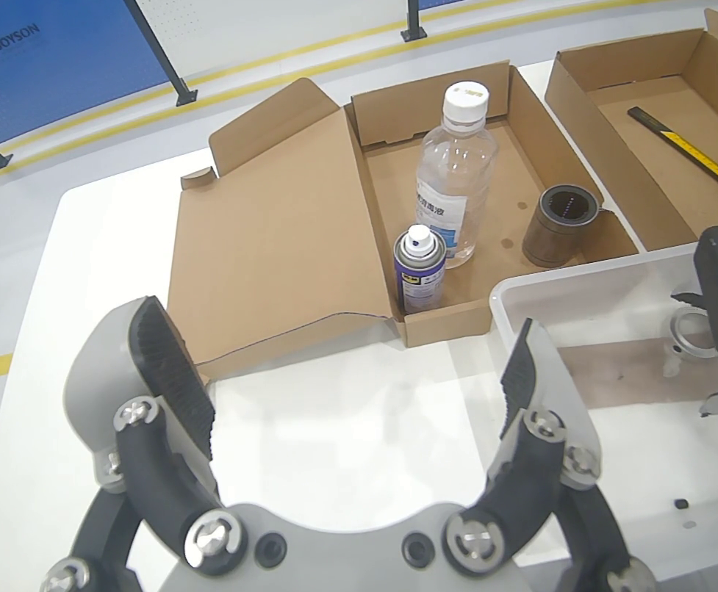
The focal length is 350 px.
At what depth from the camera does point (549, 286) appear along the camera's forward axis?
0.274 metres

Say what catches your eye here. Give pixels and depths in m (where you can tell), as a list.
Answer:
- bin (541,279): 0.264 m
- ring (688,332)

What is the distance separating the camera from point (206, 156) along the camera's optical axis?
552mm

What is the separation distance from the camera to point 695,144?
0.423 m

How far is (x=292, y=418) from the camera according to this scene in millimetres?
341

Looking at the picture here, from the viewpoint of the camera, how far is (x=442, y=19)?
7.115 feet

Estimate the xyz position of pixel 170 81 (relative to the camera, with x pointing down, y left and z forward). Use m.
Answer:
(-1.389, 1.220, 2.177)

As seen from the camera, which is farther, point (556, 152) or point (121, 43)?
point (121, 43)

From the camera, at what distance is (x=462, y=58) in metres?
1.979

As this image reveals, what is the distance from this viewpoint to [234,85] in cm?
219.7

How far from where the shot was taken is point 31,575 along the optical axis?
30.0 centimetres

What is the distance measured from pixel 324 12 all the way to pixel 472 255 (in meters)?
2.337

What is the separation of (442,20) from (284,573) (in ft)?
9.201

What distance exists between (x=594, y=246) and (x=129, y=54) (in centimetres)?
272.9

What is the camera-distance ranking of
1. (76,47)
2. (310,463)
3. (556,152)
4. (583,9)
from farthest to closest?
(583,9) → (76,47) → (556,152) → (310,463)

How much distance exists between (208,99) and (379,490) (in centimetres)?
256.1

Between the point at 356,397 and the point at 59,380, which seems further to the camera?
the point at 59,380

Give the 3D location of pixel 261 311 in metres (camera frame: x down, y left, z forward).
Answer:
(0.016, 0.101, 0.362)
